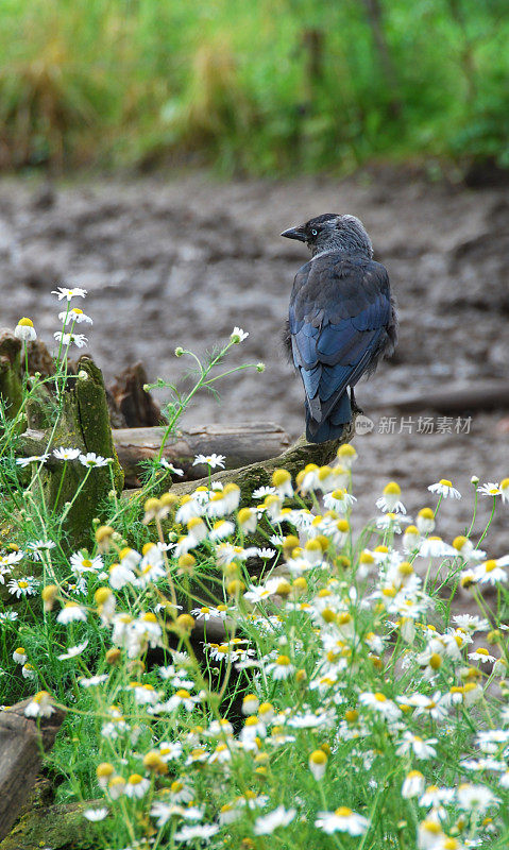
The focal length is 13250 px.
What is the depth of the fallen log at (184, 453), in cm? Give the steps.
Edge pixels: (118, 458), (287, 437)
Actual span ≈ 8.1 cm
Span in the image = √((287 - 118)² + (458 - 437)²) = 170 px
Depth = focal length · actual span / span in the image = 13250 · 8.1 / 170 = 631.3 cm
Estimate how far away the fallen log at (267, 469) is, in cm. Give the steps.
Edge pixels: (168, 490), (356, 423)
Actual span ≈ 9.4 cm
Span in the image = √((356 - 168)² + (490 - 423)²) = 200 px
Depth = focal length · actual span / span in the image = 13250 · 9.4 / 200 = 622.8 cm
